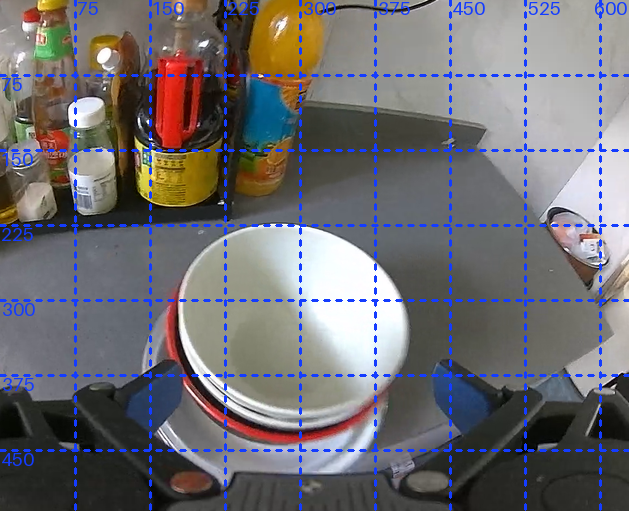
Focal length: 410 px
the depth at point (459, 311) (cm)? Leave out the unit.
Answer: 49.6
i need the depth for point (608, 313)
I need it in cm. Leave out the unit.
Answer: 72.2
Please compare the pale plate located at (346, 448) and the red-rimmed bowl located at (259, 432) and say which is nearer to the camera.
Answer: red-rimmed bowl
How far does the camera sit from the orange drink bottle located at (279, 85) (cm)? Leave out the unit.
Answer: 40.6
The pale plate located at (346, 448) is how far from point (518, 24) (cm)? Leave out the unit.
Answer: 78.5
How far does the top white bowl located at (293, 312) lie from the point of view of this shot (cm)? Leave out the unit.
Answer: 33.6
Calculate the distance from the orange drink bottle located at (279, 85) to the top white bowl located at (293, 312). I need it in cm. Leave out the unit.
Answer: 24.3
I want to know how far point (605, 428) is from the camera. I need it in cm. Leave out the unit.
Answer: 7.2
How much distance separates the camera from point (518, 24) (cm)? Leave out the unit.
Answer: 62.0
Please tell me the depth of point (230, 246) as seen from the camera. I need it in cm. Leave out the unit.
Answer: 29.6
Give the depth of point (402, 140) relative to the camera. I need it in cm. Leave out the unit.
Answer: 74.8
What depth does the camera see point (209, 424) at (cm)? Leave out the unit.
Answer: 28.3
